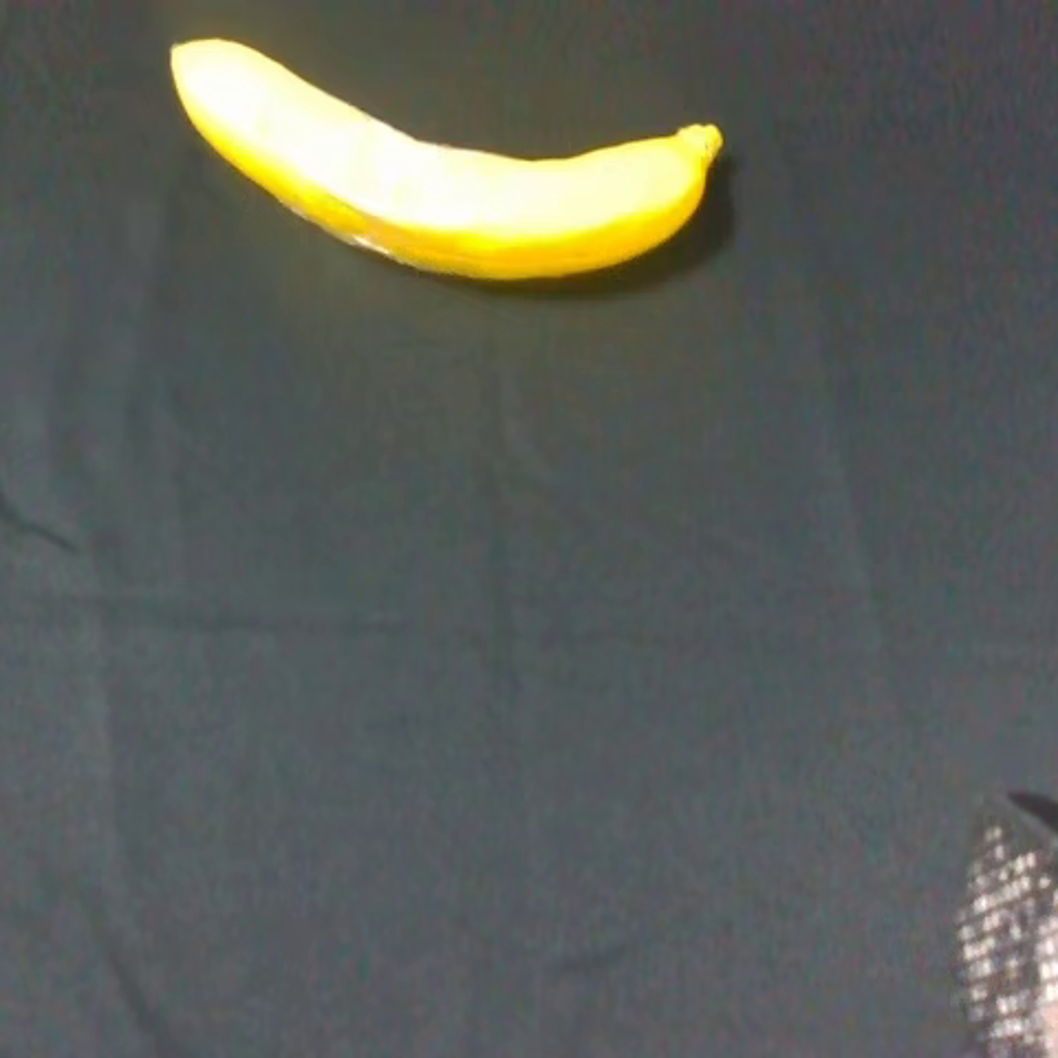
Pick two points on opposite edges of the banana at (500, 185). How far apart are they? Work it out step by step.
Physical size ≈ 17.2 cm
Endpoints: (199, 133), (689, 219)
Apparent size = √((689 − 199)² + (219 − 133)²) = 497 px
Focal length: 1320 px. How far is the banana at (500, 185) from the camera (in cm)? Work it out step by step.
Depth = focal length × physical size ÷ apparent size = 1320 × 17.2 ÷ 497 = 45.7 cm
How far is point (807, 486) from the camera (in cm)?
39.5
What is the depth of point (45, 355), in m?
0.46
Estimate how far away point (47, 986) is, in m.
0.36
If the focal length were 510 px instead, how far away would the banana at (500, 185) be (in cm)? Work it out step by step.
Depth = focal length × physical size ÷ apparent size = 510 × 17.2 ÷ 497 = 17.6 cm
